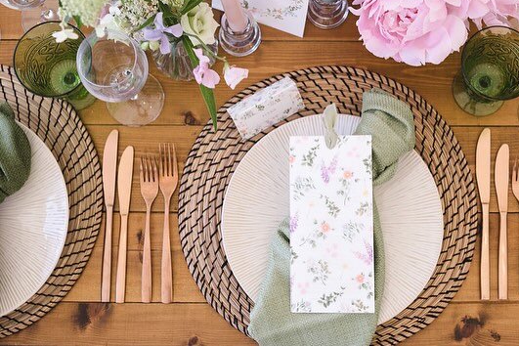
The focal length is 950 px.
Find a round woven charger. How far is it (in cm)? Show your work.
Location: (349, 99)
Opposite edges: (179, 195), (475, 195)
Span in the image = 475 − 179 = 296 px
Real span ≈ 37.6 cm
Depth = focal length × real span ÷ span in the image = 950 × 37.6 ÷ 296 = 120.7 cm
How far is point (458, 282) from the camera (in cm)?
118.9
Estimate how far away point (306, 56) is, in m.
1.26
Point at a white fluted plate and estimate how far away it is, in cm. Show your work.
Location: (391, 199)
Opposite edges: (227, 194), (442, 237)
Span in the image = √((442 − 227)² + (237 − 194)²) = 219 px
Real span ≈ 27.5 cm
Depth = focal length × real span ÷ span in the image = 950 × 27.5 ÷ 219 = 119.3 cm
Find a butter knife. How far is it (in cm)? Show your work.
Location: (484, 204)
Opposite edges: (484, 130), (486, 298)
Span in the image = √((486 − 484)² + (298 − 130)²) = 168 px
Real span ≈ 21.7 cm
Depth = focal length × real span ÷ span in the image = 950 × 21.7 ÷ 168 = 122.7 cm
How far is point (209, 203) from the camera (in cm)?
119.4
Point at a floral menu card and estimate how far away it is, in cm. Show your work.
Location: (331, 225)
Opposite edges: (324, 137), (331, 311)
Span in the image = √((331 − 324)² + (311 − 137)²) = 174 px
Real span ≈ 20.8 cm
Depth = focal length × real span ÷ span in the image = 950 × 20.8 ÷ 174 = 113.6 cm
